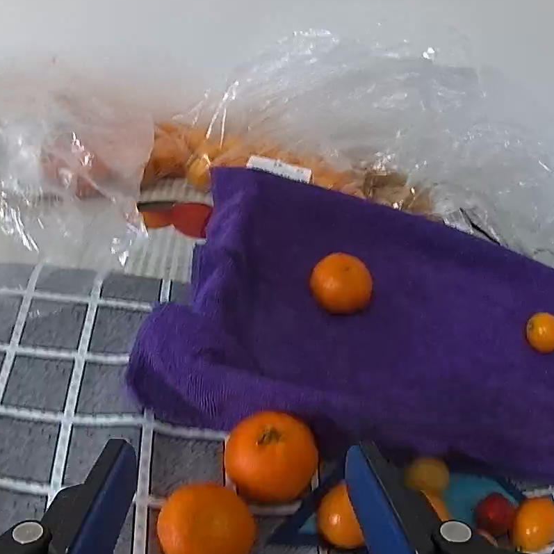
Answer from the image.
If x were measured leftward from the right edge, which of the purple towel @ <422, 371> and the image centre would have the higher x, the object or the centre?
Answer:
the centre
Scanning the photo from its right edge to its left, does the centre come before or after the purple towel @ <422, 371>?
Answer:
after
